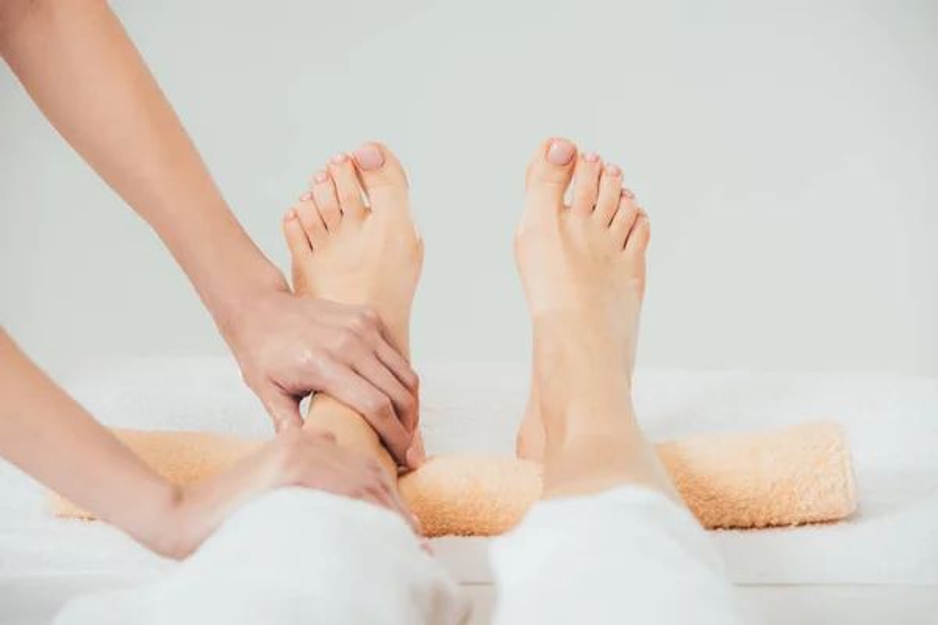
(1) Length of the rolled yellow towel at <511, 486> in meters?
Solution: 0.59 m.
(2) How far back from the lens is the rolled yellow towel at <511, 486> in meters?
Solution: 1.44 m.
